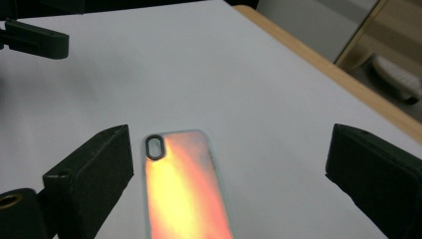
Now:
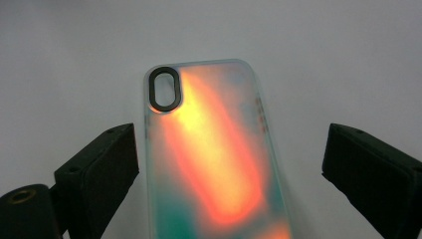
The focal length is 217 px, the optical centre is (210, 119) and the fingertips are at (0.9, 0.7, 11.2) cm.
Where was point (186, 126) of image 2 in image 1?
[168, 168]
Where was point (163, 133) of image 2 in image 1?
[154, 173]
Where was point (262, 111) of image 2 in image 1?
[212, 158]
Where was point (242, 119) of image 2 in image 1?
[200, 163]
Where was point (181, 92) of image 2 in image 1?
[164, 148]
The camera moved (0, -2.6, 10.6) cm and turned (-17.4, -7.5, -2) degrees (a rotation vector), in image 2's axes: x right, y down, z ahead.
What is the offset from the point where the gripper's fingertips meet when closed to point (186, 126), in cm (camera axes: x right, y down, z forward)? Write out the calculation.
Match in image 1: (168, 168)
Lens distortion: small
Corrected for the turn = (168, 168) rotated by (17.4, 7.5, 2) degrees = (197, 100)
Shift in y = 100 - 126 = -26 px
Pixels from centre = 100 - 119 = -19 px
Depth = (focal length × move down - pixels from centre × move ahead) / shift = (217 × (-2.6) - (-19) × 10.6) / (-26) = (-564.2 - (-201.4)) / (-26) = -362.8 / (-26) = 14.0 cm
Right of the camera = (x - centre x) × depth / focal length = (186 - 210) × 14.0 / 217 = -1.5 cm
Down from the camera = (y - centre y) × depth / focal length = (126 - 119) × 14.0 / 217 = 0.5 cm
From the fingertips = (right, down, depth) - fingertips = (-1.5, 0.5, 14.0) - (0.9, 0.7, 11.2) = (-2.4, -0.2, 2.8) cm
Between the fingers? no
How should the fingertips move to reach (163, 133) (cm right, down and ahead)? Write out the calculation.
Match in image 1: (154, 173)
Lens distortion: small
Corrected for the turn = (154, 173) rotated by (17.4, 7.5, 2) degrees = (184, 104)
Shift in y = 104 - 133 = -29 px
Pixels from centre = 104 - 119 = -15 px
Depth = (focal length × move down - pixels from centre × move ahead) / shift = (217 × (-2.6) - (-15) × 10.6) / (-29) = (-564.2 - (-159)) / (-29) = -405.2 / (-29) = 14.0 cm
Right of the camera = (x - centre x) × depth / focal length = (163 - 210) × 14.0 / 217 = -3.0 cm
Down from the camera = (y - centre y) × depth / focal length = (133 - 119) × 14.0 / 217 = 0.9 cm
From the fingertips = (right, down, depth) - fingertips = (-3.0, 0.9, 14.0) - (0.9, 0.7, 11.2) = (-3.9, 0.2, 2.8) cm
Between the fingers? no
